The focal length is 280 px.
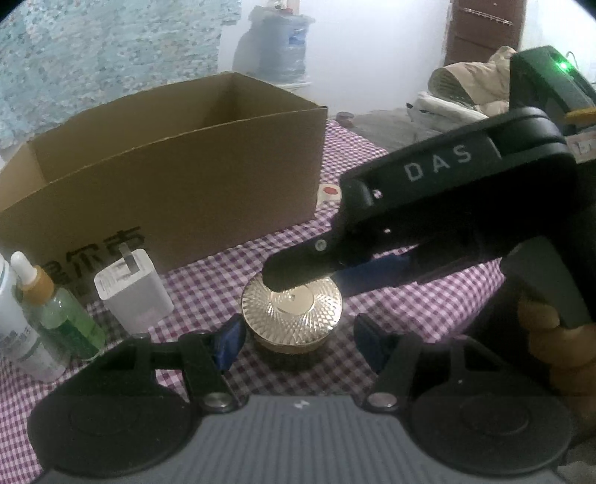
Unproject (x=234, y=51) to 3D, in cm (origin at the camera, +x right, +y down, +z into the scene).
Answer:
(-36.2, -112.3, 123.3)

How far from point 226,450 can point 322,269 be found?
0.335 feet

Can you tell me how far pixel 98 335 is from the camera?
15.5 cm

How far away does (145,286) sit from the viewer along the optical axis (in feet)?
0.523

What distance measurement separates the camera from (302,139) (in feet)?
0.693

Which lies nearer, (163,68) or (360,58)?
(163,68)

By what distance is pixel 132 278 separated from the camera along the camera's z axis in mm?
155

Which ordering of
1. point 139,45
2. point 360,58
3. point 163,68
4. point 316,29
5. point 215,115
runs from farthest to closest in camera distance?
point 360,58
point 316,29
point 163,68
point 139,45
point 215,115

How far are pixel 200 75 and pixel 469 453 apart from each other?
1641mm

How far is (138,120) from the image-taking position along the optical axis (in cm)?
30.1

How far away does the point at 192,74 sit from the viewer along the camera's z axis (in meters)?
1.181

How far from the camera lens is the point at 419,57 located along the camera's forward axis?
196.5 cm

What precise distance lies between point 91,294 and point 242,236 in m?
0.148

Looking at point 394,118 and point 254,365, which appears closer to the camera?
point 254,365

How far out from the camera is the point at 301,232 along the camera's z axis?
0.877ft

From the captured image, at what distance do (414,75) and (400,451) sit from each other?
9.414 feet

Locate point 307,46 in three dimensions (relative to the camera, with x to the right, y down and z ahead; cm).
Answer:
(4.9, -130.8, 141.8)

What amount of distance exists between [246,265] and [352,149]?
0.902ft

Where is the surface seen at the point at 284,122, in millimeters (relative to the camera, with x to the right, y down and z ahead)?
(-12, -97, 191)

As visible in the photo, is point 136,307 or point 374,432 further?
point 136,307

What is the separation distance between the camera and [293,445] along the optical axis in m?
0.048

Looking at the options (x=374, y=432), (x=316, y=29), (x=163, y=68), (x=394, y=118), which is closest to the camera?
(x=374, y=432)

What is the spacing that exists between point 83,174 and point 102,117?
0.226 meters
